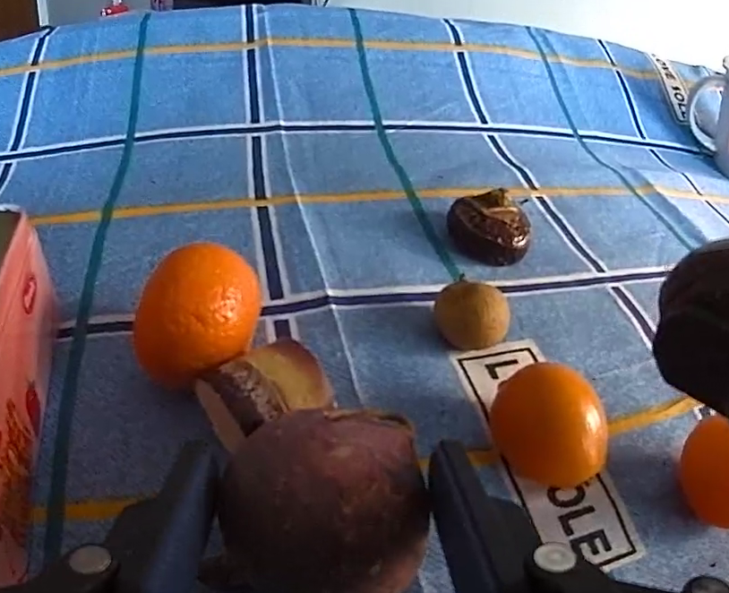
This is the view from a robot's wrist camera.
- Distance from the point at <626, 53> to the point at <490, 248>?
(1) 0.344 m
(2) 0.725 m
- 1
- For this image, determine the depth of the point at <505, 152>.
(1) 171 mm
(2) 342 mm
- 2
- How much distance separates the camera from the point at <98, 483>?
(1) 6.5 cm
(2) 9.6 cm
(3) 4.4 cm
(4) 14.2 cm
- 4
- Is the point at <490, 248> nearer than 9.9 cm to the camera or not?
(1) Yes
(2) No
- 2
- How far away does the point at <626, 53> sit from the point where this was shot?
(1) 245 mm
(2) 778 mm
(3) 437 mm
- 3
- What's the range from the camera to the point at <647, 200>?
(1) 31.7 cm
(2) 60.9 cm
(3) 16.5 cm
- 1
